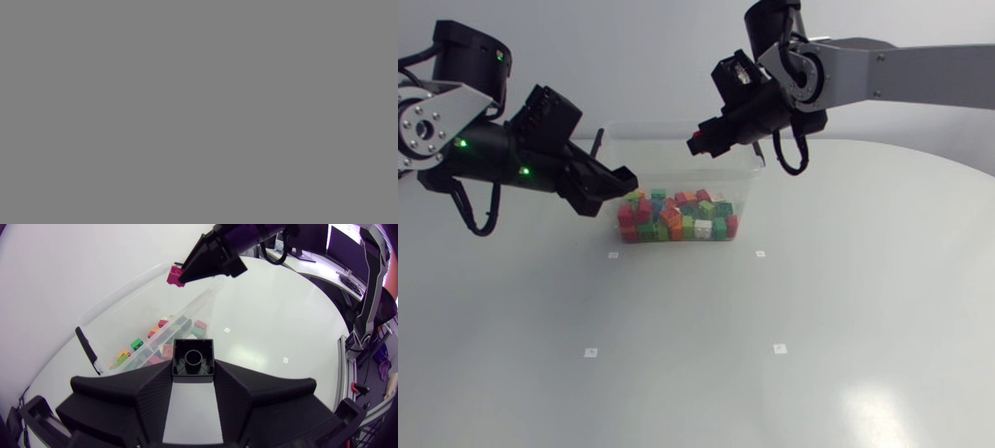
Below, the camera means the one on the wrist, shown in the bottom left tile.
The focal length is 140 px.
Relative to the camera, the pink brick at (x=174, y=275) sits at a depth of 8.5 in.
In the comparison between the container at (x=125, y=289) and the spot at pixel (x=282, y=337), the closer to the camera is the container at (x=125, y=289).
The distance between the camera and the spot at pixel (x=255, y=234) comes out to 5.7 in.
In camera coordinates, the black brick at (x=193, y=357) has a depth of 4.3 in.
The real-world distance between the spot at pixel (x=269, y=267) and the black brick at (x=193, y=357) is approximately 34.5 in.
